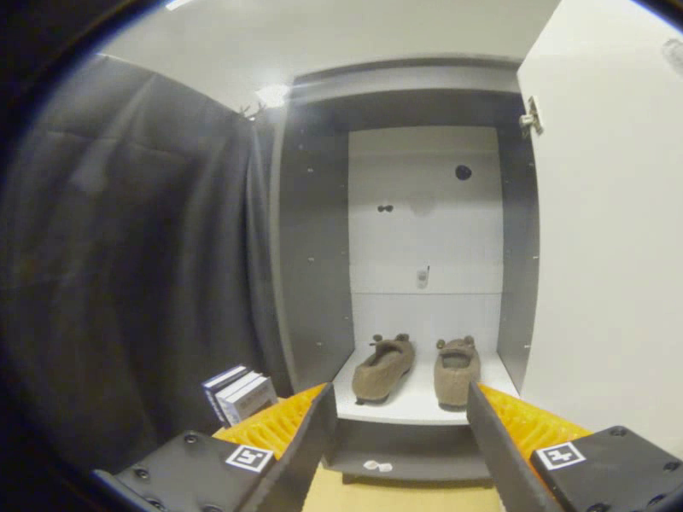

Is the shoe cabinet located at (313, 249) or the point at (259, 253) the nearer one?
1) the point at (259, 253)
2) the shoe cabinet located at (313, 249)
2)
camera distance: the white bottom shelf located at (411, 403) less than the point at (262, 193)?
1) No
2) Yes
2)
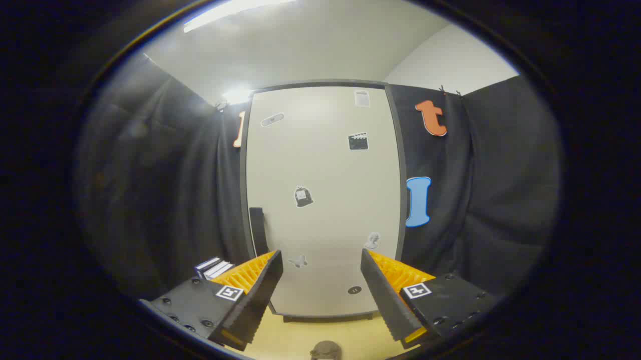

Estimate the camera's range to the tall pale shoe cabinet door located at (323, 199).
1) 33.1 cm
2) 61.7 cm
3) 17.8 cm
1)
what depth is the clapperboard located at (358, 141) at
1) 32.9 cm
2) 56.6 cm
1)
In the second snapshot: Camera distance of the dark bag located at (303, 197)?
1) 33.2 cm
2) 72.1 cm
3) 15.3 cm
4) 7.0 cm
1)
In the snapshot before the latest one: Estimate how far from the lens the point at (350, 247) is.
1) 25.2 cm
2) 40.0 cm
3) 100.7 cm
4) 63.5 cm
4)
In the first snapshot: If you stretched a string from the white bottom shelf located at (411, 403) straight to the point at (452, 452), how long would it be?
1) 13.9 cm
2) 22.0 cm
2)
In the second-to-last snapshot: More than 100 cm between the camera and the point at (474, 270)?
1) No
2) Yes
1)
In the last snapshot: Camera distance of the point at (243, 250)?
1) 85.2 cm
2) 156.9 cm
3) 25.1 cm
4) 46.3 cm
1)
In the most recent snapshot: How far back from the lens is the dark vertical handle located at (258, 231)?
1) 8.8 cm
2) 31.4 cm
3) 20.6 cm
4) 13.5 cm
2)
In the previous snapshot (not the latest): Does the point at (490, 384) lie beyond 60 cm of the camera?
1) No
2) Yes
1)
